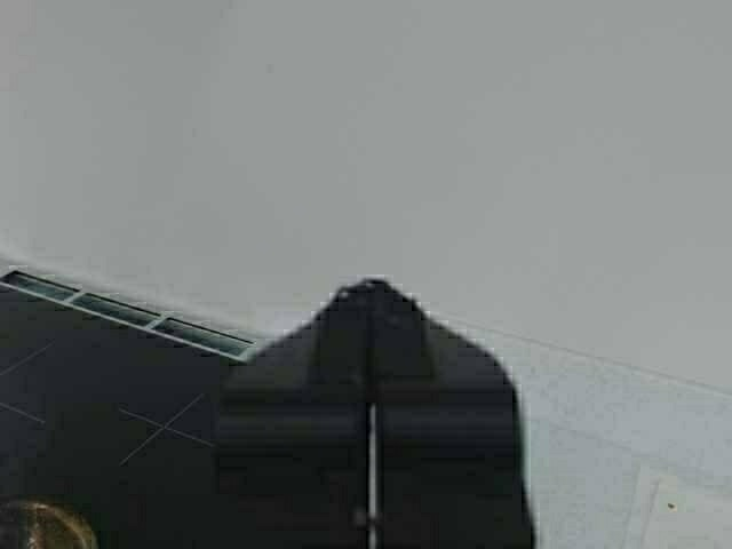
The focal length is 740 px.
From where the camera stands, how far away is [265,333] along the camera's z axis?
0.872 meters

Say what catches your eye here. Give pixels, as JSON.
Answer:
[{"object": "pan", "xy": [40, 528]}]

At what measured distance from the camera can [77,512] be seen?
0.633 metres
